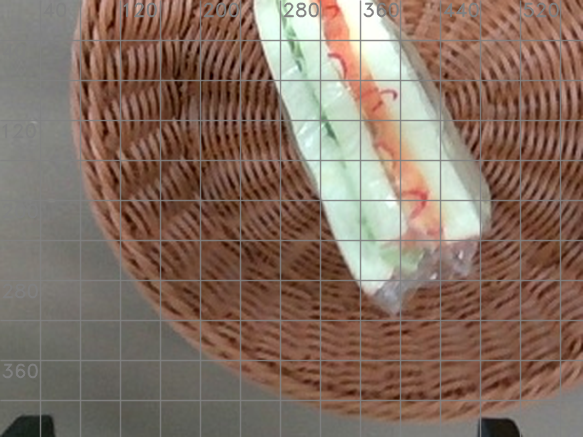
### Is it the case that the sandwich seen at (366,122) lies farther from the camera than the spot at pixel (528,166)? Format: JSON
{"answer": false}

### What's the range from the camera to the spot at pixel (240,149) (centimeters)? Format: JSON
{"answer_cm": 35.8}

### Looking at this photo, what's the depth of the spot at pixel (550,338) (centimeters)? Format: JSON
{"answer_cm": 34.0}

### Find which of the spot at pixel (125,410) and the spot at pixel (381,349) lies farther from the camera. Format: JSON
{"answer": "spot at pixel (125,410)"}

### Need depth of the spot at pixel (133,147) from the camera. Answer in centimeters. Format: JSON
{"answer_cm": 33.5}

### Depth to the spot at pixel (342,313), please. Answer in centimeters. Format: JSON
{"answer_cm": 38.0}

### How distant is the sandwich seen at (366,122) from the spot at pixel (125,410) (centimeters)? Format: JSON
{"answer_cm": 27.0}

